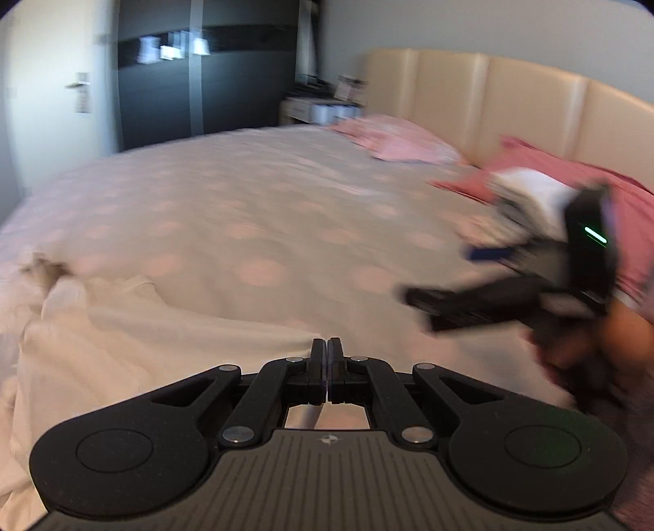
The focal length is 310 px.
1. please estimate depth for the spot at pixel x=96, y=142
Estimated at 1.692 m.
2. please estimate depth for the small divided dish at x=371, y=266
I don't see the small divided dish anywhere in the frame.
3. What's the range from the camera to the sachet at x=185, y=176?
I can't spot any sachet.
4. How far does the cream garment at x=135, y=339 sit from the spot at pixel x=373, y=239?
About 0.446 m, straight-line.
